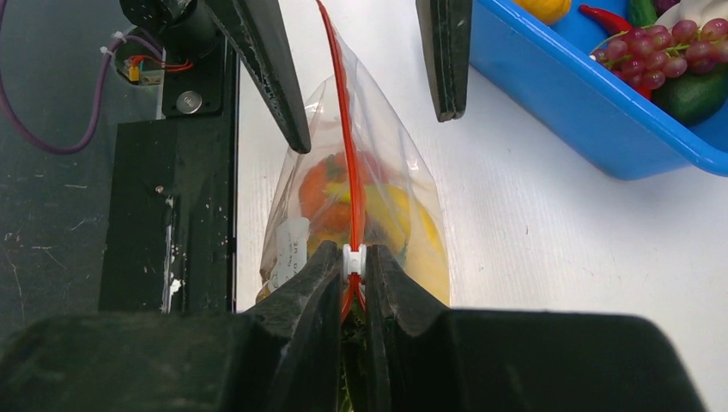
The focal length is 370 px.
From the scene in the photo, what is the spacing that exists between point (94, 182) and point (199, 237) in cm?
14.3

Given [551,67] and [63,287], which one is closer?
[551,67]

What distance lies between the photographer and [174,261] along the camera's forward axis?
0.38 m

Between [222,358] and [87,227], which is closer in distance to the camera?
[222,358]

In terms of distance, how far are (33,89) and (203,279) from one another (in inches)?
13.01

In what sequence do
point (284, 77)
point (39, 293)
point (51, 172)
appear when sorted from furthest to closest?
point (51, 172) → point (39, 293) → point (284, 77)

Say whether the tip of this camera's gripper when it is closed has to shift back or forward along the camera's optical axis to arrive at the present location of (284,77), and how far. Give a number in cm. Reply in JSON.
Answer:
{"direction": "back", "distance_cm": 3.4}

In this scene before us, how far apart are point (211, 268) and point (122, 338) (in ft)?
1.24

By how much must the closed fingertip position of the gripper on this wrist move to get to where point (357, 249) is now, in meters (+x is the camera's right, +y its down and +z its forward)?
(0.001, -0.001, -0.009)

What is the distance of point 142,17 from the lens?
360 mm

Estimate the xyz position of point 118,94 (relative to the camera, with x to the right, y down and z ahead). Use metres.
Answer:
(-0.292, -0.132, 0.441)

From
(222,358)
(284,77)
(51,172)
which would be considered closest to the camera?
(222,358)

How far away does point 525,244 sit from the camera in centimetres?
37.7

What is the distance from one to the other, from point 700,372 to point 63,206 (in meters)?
0.66

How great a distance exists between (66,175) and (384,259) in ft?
1.48

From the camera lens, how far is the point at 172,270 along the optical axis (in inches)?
15.01

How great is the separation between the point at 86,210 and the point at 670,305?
611 millimetres

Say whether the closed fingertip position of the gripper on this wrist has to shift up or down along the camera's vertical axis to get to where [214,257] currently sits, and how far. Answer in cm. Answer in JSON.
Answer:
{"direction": "down", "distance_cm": 3.8}

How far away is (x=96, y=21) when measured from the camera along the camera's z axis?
47.2 cm

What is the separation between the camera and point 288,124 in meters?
0.12

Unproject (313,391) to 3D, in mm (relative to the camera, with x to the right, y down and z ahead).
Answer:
(-9, 35, 68)

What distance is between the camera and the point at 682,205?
0.38 metres

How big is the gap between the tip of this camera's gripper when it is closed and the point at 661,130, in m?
0.27

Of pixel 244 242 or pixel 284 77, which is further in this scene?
pixel 244 242

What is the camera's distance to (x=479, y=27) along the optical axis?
1.187 ft

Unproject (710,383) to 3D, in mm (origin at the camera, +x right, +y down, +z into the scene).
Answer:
(320, 164, 337)

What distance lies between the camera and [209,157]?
415mm
